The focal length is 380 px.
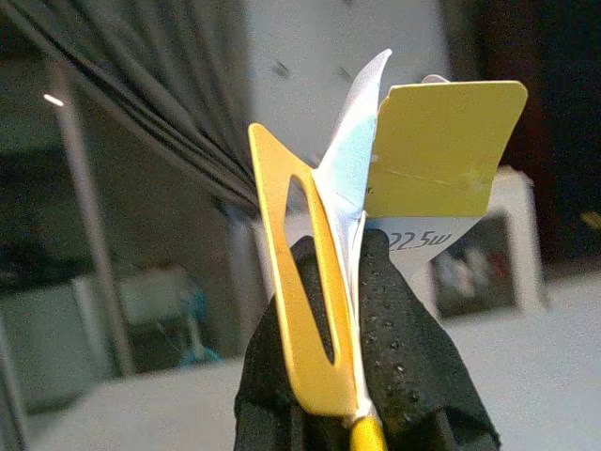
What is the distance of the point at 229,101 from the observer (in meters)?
1.150

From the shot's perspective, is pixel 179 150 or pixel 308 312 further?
pixel 179 150

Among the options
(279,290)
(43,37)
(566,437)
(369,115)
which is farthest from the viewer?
(43,37)

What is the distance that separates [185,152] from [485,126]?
1.178 metres

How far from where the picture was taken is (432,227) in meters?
0.131

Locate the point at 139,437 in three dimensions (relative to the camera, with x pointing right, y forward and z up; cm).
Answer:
(-19.8, 45.9, -25.9)

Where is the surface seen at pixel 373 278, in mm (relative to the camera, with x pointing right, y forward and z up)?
(13, 69, -10)

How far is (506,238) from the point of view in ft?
3.255

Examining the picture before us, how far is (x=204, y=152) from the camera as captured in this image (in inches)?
46.91

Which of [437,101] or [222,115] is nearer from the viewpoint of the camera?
[437,101]

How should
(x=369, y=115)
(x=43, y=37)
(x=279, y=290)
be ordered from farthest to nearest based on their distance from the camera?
(x=43, y=37) > (x=369, y=115) > (x=279, y=290)

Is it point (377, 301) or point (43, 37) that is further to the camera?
point (43, 37)

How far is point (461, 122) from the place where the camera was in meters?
0.107

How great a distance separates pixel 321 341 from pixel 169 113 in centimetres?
121.5

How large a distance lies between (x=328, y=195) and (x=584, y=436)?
401 mm

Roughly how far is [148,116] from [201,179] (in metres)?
0.245

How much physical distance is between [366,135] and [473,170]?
4.4 cm

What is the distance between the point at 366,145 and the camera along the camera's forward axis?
0.309 ft

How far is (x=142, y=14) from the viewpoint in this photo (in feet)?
3.659

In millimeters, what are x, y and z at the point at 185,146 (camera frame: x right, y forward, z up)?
(-364, 1185, 241)

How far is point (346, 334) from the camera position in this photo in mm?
61

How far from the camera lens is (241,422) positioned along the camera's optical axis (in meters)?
0.061

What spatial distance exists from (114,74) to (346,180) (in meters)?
1.273
